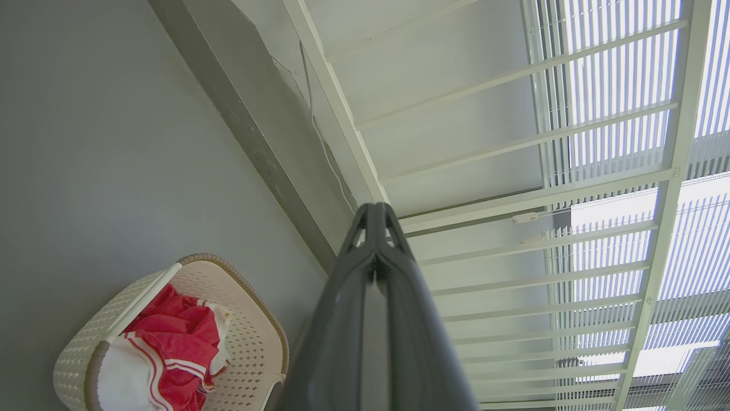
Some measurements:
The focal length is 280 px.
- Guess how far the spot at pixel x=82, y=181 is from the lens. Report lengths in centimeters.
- Estimated at 39 centimeters.
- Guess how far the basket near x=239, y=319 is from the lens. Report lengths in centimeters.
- Estimated at 50 centimeters.
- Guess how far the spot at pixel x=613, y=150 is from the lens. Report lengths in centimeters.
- Estimated at 82 centimeters.
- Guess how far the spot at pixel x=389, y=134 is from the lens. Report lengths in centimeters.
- Estimated at 106 centimeters.
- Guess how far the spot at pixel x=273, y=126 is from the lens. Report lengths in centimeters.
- Estimated at 75 centimeters.
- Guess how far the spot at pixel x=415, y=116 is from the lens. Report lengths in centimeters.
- Estimated at 100 centimeters.
